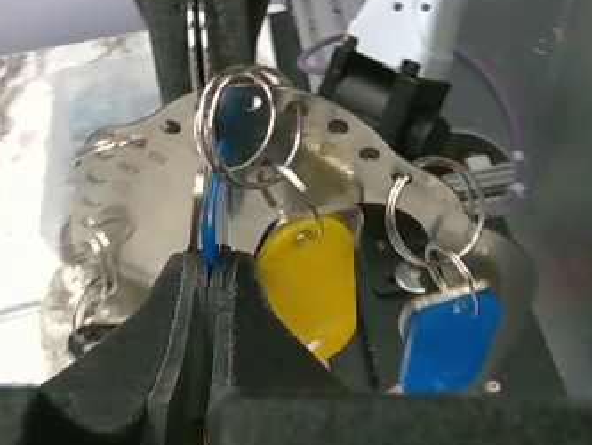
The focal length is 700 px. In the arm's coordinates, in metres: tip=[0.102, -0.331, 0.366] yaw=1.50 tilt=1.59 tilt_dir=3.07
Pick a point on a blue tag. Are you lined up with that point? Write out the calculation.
Blue tag: at (447, 333)
Spot straight below the gripper: (214, 269)
Error right in the image: about 0.048 m
Error up in the image: about -0.005 m
Image right, in the arm's axes = (cos(yaw), sin(yaw)) = (cos(1.50), sin(1.50)) = (0.071, 0.997)
Image up, in the arm's axes = (-sin(yaw), cos(yaw)) = (-0.997, 0.071)
Move = error right * image right + error up * image up = 0.048 * (0.071, 0.997) + (-0.005) * (-0.997, 0.071) = (0.008, 0.048) m
Target = tip + move = (0.102, -0.331) + (0.008, 0.048) = (0.110, -0.283) m
Length of the move = sqrt(0.008^2 + 0.048^2) = 0.049 m
Lined up (within 0.02 m)? 0.049 >= 0.02, so no
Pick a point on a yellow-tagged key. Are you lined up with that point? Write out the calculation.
Yellow-tagged key: at (304, 260)
Spot straight below the gripper: (214, 269)
Error right in the image: about 0.019 m
Error up in the image: about -0.001 m
Image right, in the arm's axes = (cos(yaw), sin(yaw)) = (cos(1.50), sin(1.50)) = (0.071, 0.997)
Image up, in the arm's axes = (-sin(yaw), cos(yaw)) = (-0.997, 0.071)
Move = error right * image right + error up * image up = 0.019 * (0.071, 0.997) + (-0.001) * (-0.997, 0.071) = (0.002, 0.019) m
Target = tip + move = (0.102, -0.331) + (0.002, 0.019) = (0.104, -0.312) m
Length of the move = sqrt(0.002^2 + 0.019^2) = 0.019 m
Lined up (within 0.02 m)? 0.019 < 0.02, so yes
